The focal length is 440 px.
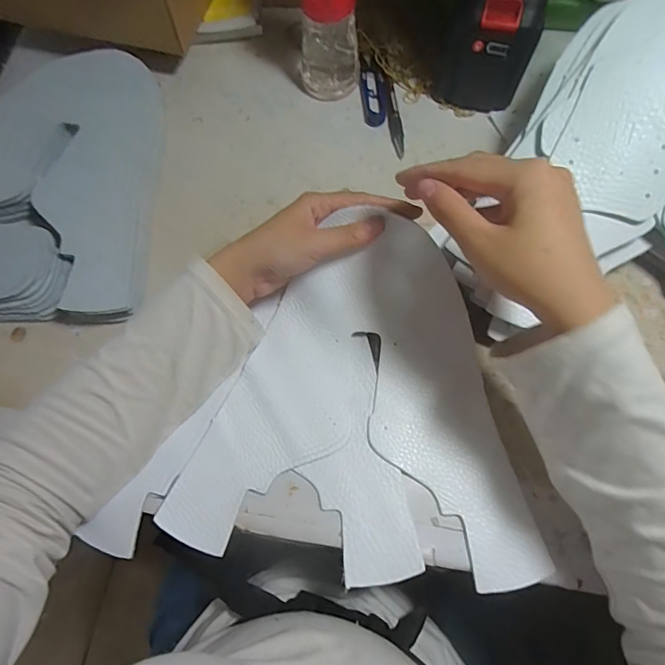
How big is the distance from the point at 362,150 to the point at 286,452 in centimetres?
29.4

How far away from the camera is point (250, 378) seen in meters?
0.351

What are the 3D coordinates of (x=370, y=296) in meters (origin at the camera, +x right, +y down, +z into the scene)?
(0.030, -0.029, 0.350)

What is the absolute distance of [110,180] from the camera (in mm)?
415

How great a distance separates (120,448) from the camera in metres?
0.298

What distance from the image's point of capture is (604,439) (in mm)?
227

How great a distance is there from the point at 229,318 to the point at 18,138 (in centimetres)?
29.3

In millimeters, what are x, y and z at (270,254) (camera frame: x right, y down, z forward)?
(-43, -54, 307)

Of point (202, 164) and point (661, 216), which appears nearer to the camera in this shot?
point (661, 216)

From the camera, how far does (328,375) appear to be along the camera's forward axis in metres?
0.348

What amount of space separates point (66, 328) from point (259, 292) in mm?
177

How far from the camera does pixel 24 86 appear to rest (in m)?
0.446

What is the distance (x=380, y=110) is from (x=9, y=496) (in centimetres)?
44.2

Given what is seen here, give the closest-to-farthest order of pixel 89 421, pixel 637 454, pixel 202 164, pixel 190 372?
pixel 637 454, pixel 89 421, pixel 190 372, pixel 202 164

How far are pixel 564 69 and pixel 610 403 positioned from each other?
27.8cm

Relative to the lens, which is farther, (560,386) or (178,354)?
(178,354)

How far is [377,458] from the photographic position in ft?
1.074

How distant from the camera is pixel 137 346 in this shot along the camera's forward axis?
11.88 inches

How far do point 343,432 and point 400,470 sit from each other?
1.95 inches

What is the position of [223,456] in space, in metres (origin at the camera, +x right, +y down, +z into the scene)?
(-0.081, 0.092, 0.332)

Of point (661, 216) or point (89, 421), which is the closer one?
point (89, 421)

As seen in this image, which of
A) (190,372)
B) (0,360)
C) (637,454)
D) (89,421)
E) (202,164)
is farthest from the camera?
(202,164)

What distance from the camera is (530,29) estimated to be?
37.5 cm
